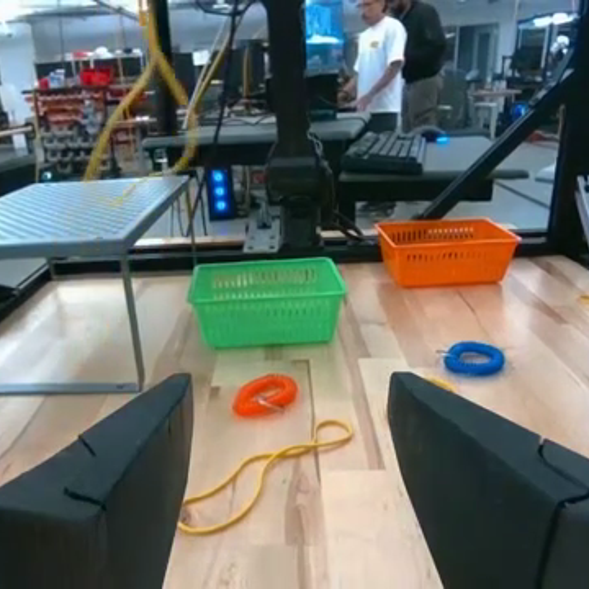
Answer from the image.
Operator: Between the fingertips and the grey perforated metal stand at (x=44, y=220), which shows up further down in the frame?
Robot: The fingertips
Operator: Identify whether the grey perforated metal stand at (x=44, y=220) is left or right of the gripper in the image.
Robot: Left
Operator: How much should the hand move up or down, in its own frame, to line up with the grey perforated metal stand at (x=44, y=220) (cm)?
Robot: 4.1 centimetres down
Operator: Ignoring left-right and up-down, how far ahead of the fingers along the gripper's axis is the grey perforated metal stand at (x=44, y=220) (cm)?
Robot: Approximately 38.2 centimetres
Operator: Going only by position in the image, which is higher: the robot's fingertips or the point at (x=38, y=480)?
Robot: The robot's fingertips
